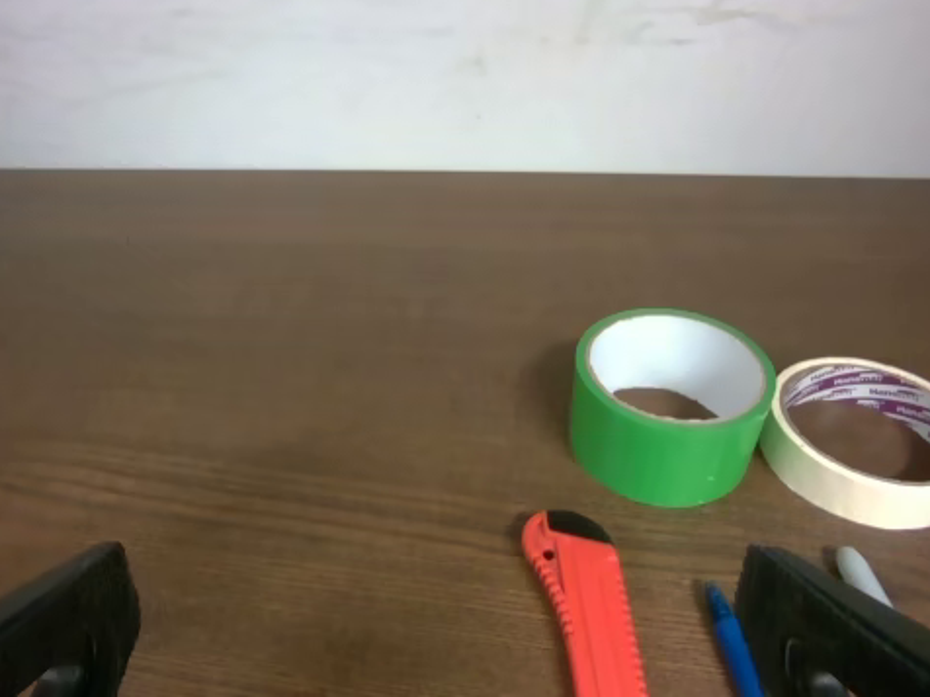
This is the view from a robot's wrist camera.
> How wide is the green tape roll at [671, 461] where the fingers would close on it? I need it in cm.
approximately 8 cm
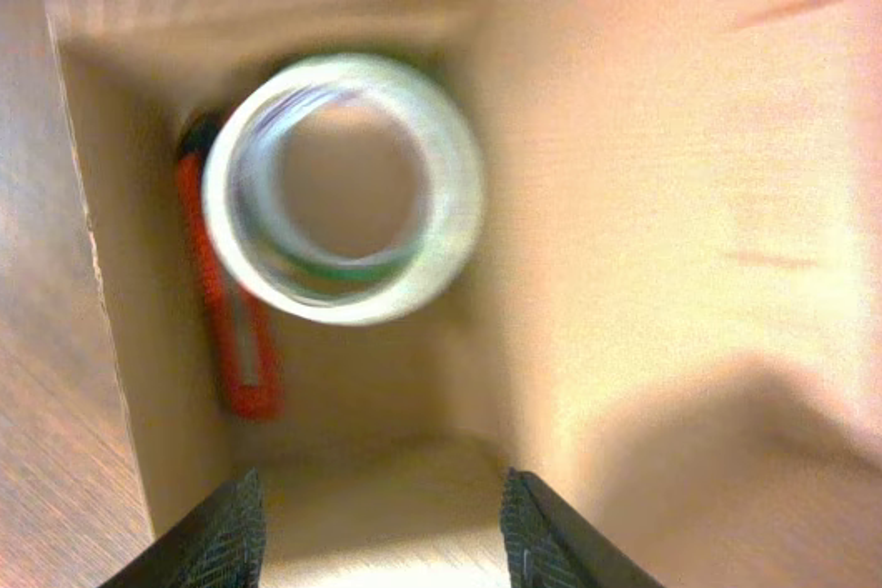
> How wide is the tape roll at [378, 80] where the fingers would close on it? I need it in cm.
approximately 10 cm
